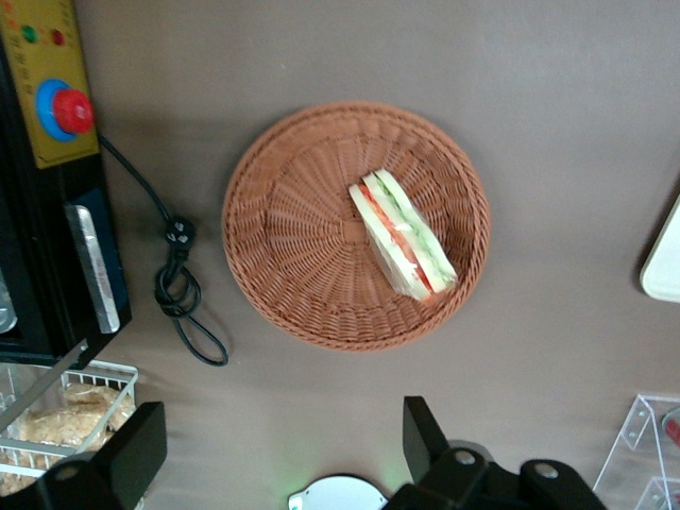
Prompt: How far does the camera sit from point (292, 261)?
Response: approx. 51.2 cm

Prompt: how far away is the sandwich at (404, 235) from point (133, 113)
Response: approx. 33.3 cm

